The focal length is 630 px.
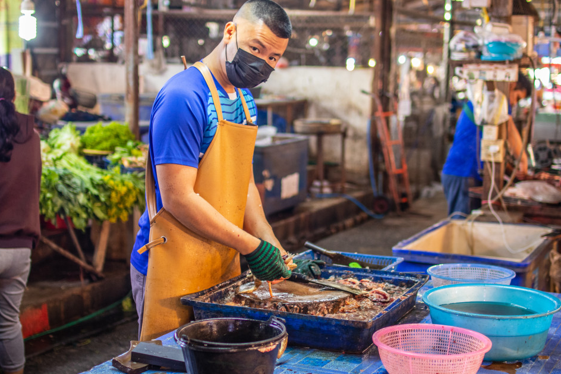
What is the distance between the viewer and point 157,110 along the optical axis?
2303 millimetres

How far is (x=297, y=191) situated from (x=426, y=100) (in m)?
7.03

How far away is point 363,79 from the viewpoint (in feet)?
37.1

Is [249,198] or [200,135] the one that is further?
[249,198]

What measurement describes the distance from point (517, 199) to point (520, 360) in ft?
11.7

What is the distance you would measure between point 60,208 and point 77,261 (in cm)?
61

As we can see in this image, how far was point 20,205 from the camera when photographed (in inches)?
145

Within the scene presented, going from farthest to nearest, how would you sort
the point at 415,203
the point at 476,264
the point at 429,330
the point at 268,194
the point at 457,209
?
1. the point at 415,203
2. the point at 268,194
3. the point at 457,209
4. the point at 476,264
5. the point at 429,330

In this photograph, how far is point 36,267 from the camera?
20.0ft

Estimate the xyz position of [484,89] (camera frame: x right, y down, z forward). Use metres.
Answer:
(1.57, -0.75, 4.83)

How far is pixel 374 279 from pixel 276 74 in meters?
9.96

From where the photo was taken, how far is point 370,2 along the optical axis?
13.9 metres

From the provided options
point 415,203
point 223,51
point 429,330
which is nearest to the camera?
point 429,330

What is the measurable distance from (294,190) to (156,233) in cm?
660

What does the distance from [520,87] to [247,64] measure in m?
4.36

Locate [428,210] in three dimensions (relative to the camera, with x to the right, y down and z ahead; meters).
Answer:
(2.71, 0.43, 11.50)

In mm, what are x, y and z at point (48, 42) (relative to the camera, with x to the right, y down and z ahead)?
(-4790, -2981, 12844)

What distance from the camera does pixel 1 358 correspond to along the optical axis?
3.89m

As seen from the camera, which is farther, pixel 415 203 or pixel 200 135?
pixel 415 203

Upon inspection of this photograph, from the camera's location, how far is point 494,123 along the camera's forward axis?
481cm

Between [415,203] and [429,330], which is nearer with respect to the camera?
[429,330]

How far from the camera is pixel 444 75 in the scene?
1306 centimetres

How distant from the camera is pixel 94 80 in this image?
1276 cm
